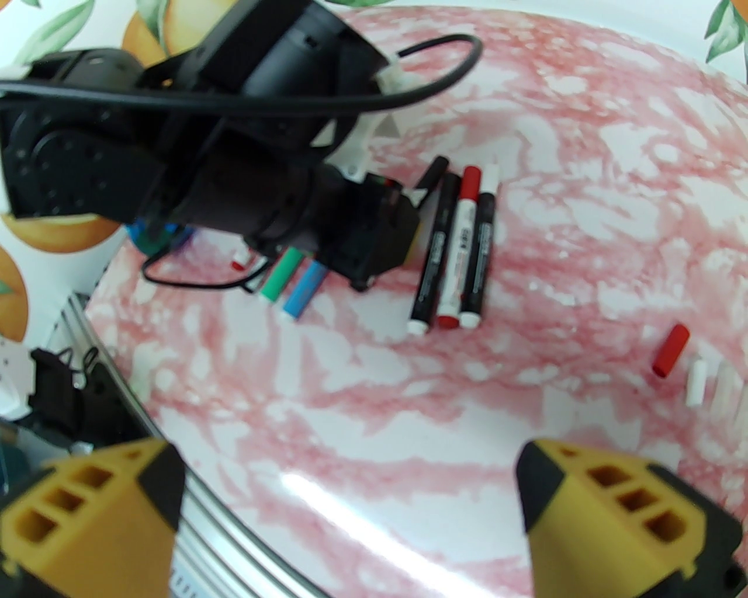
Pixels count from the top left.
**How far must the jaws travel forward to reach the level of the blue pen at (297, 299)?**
That'd be 22.9 centimeters.

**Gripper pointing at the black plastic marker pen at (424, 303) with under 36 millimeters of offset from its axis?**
no

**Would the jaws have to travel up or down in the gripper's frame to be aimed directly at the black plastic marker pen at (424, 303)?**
Move the gripper down.

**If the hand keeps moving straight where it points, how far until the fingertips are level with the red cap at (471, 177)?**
Still 26.0 centimeters.

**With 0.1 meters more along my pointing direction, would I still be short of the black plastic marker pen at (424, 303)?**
yes

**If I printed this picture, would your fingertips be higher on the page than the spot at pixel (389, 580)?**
Yes.

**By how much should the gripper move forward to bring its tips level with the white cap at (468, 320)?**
The white cap at (468, 320): 16.6 centimeters.

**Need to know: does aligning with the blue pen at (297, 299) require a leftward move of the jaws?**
yes

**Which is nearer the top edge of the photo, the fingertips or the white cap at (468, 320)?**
The white cap at (468, 320) is closer to the top edge than the fingertips.

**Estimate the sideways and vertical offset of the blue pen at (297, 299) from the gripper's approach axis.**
In the end effector's frame, pointing the fingers straight at the blue pen at (297, 299) calls for a shift of 4.8 centimeters to the left and 8.0 centimeters down.

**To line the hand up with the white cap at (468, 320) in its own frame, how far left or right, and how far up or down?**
The gripper should go 8.1 centimeters to the right and 6.1 centimeters down.

